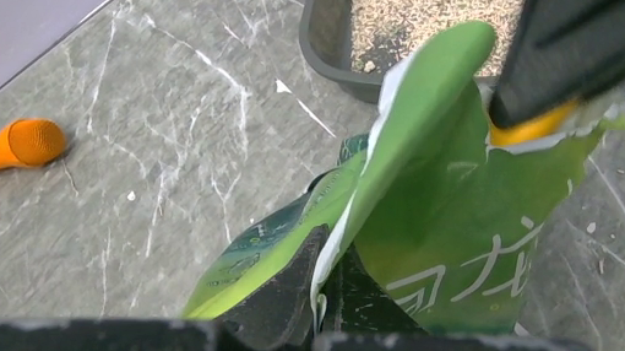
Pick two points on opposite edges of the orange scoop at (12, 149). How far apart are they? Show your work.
True size ~ 4.2 cm
Endpoints: (8, 125), (15, 166)
Size in the image = sqrt((15 - 8)**2 + (166 - 125)**2) = 42 px
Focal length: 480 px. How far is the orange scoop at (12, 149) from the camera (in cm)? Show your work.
Depth = focal length * true size / size in the image = 480 * 4.2 / 42 = 48.0 cm
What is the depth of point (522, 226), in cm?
19.2
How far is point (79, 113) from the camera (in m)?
0.530
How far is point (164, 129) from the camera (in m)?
0.485
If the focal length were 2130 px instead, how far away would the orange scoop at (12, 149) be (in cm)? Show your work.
Depth = focal length * true size / size in the image = 2130 * 4.2 / 42 = 213.0 cm
